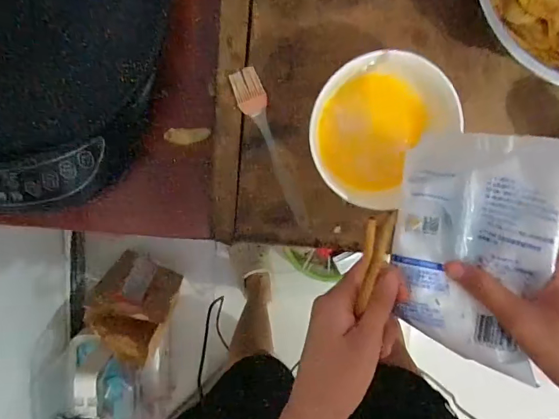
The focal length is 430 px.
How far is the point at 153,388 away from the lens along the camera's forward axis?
1.03 metres

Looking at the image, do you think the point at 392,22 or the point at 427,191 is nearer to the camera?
the point at 427,191

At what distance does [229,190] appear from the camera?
0.42 meters

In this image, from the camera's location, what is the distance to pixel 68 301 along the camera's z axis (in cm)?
110.8

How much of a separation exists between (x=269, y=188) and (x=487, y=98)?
0.23 meters

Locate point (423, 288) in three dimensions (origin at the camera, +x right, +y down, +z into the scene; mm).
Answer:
(102, 56, 302)

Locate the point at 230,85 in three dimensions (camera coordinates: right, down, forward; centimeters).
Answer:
(-4.5, -11.4, 39.6)

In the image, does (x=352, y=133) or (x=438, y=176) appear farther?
(x=352, y=133)

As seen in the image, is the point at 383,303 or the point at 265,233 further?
the point at 265,233

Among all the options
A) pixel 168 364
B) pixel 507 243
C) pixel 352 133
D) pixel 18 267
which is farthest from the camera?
pixel 168 364

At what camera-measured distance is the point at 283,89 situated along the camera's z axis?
0.41 metres

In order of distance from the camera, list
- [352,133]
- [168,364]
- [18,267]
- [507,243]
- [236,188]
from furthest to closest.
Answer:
[168,364], [18,267], [236,188], [352,133], [507,243]

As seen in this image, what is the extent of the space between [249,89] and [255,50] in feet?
0.12

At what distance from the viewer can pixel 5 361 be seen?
32.54 inches

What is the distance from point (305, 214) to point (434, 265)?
0.495 ft

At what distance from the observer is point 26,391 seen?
911mm

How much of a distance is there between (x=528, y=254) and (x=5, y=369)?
0.94 m

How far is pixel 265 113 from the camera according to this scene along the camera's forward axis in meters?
0.41

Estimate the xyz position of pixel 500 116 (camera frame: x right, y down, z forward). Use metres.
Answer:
(0.216, -0.091, 0.420)

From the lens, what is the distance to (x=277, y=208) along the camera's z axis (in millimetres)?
420

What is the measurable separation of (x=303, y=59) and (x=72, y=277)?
3.192ft

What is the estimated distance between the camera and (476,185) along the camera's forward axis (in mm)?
275

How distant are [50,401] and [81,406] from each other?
181mm
